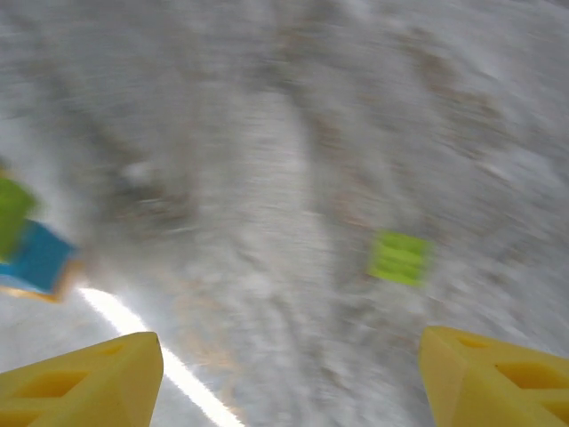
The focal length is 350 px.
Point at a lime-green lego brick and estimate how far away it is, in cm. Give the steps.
Location: (397, 260)
Edges: (393, 280), (404, 234)
Apparent size = sqrt((404 - 393)**2 + (280 - 234)**2) = 47 px
Real size ~ 3.1 cm
Depth = focal length * real size / apparent size = 350 * 3.1 / 47 = 23.1 cm
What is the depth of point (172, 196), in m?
0.27
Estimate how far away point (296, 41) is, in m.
0.28
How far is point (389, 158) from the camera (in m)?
0.26
